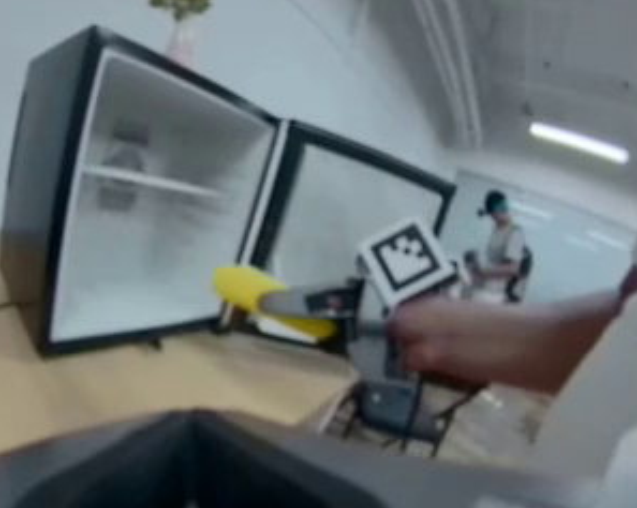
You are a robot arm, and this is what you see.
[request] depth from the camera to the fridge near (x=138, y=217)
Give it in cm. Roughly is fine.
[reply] 63 cm.
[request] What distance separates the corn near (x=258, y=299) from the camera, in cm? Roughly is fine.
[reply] 35 cm.
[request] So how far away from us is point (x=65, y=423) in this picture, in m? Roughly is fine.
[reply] 0.28 m.
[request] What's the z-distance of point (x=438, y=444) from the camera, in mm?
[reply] 1373 mm.
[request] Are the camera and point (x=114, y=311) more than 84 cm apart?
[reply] No.
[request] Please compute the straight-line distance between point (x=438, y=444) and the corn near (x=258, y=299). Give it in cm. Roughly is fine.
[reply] 142 cm.
